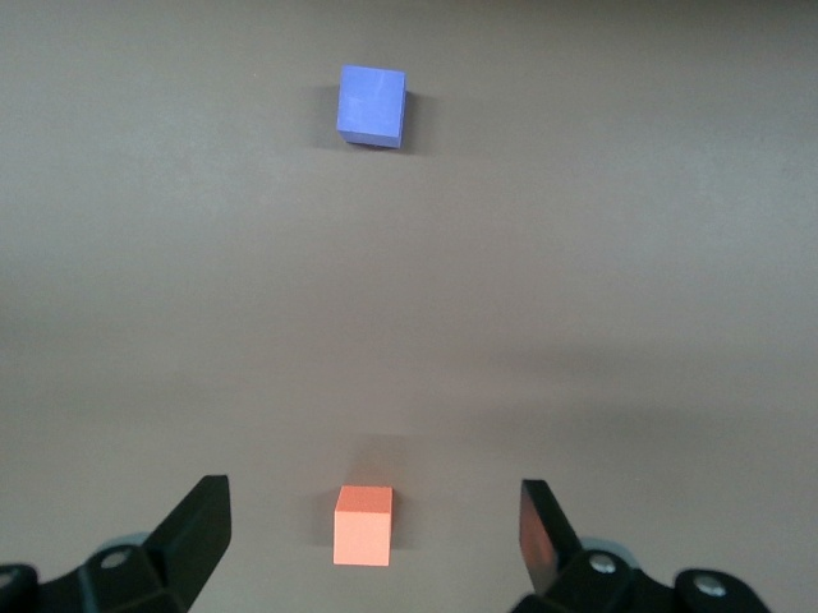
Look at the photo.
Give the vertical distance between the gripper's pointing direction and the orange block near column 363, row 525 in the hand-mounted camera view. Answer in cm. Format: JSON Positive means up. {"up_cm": -21.7}
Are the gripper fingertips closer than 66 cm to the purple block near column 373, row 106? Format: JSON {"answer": true}
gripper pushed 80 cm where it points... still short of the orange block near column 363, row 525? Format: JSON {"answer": false}
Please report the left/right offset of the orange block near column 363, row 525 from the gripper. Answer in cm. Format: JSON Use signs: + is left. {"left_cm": 3.8}
